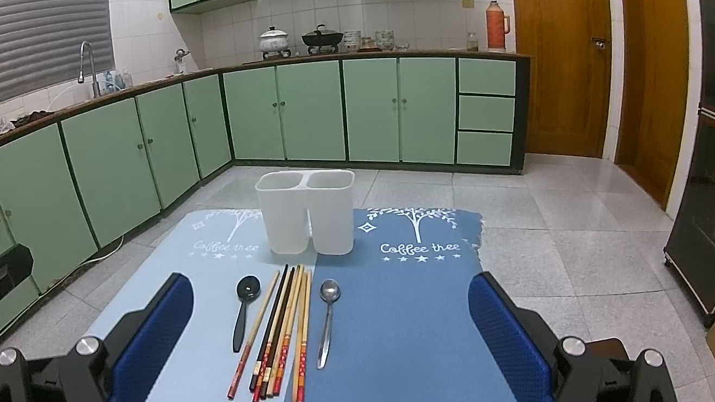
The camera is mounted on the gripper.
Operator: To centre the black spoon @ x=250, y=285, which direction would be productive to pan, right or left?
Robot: Left.
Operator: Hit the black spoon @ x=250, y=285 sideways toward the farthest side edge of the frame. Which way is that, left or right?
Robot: Right.
